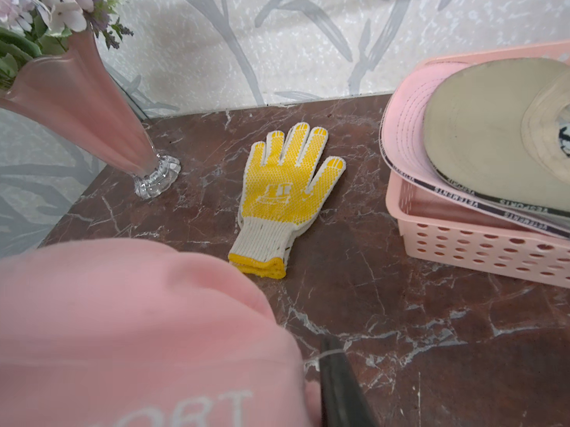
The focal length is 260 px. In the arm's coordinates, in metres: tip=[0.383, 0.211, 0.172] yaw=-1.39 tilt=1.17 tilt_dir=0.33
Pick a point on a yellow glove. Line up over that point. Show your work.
Yellow glove: at (285, 187)
Going straight down, the gripper lands at: (304, 345)
Gap right in the picture ≈ -0.079 m
Gap up in the picture ≈ 0.212 m
Picture right, in the arm's axes = (cos(yaw), sin(yaw)) = (cos(-1.39), sin(-1.39)) = (0.180, -0.984)
Picture up, in the arm's axes = (-sin(yaw), cos(yaw)) = (0.984, 0.180)
Move = gap right · picture right + gap up · picture up = -0.079 · (0.180, -0.984) + 0.212 · (0.984, 0.180) = (0.194, 0.116) m
Goal = tip + move = (0.383, 0.211) + (0.194, 0.116) = (0.577, 0.327) m
Length of the move = √(0.194² + 0.116²) = 0.226 m
Lined up before the move (within 0.02 m)? 0.226 ≥ 0.02, so no
